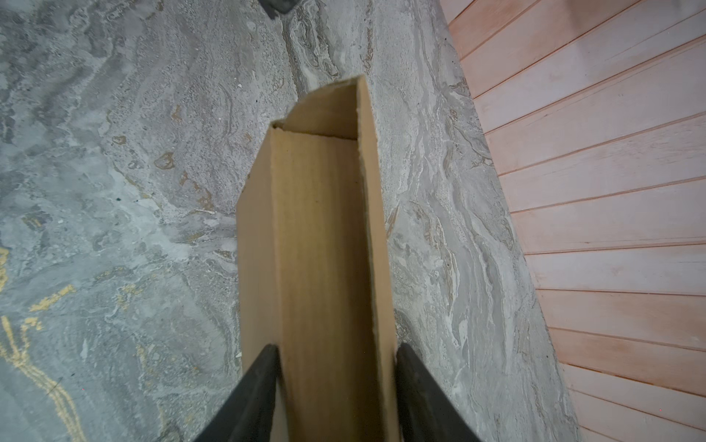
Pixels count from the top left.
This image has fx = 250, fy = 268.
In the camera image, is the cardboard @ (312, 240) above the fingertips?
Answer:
Yes.
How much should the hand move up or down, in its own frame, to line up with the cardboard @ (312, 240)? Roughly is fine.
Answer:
Up: 3 centimeters.
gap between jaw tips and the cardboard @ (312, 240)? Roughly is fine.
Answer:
About 4 centimeters.
